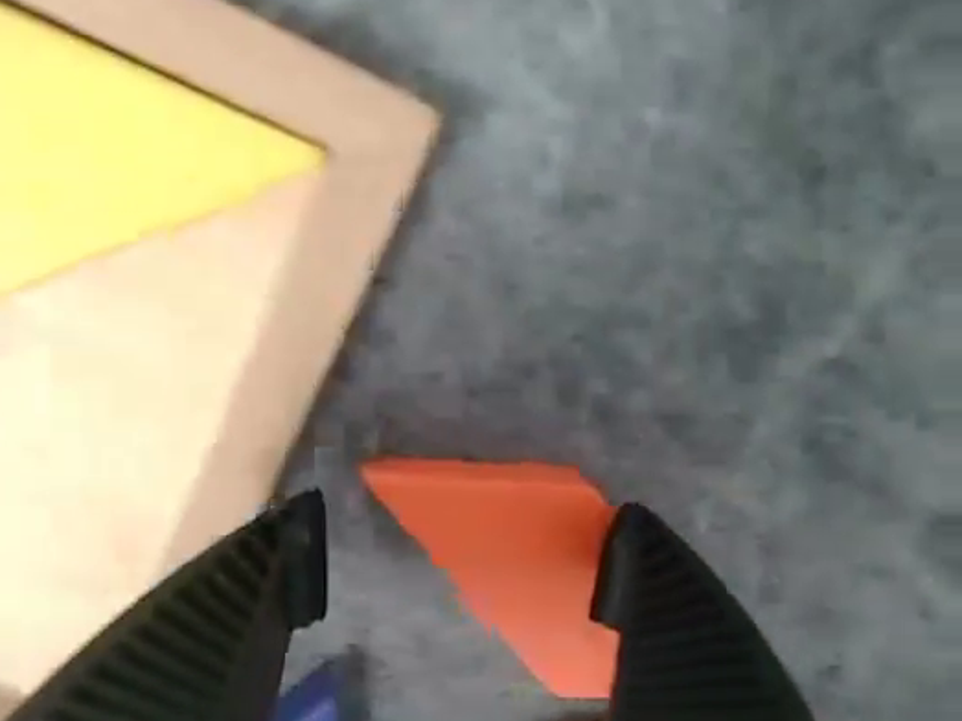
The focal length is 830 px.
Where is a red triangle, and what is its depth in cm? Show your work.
Position in the image: (514, 534)
Opposite edges: (464, 598), (596, 490)
Size in the image = √((596 − 464)² + (598 − 490)²) = 171 px
Physical size ≈ 2.6 cm
Distance = focal length × physical size / size in the image = 830 × 2.6 / 171 = 12.6 cm
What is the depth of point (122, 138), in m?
0.10
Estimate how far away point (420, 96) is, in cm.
10.7
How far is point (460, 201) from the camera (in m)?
0.11
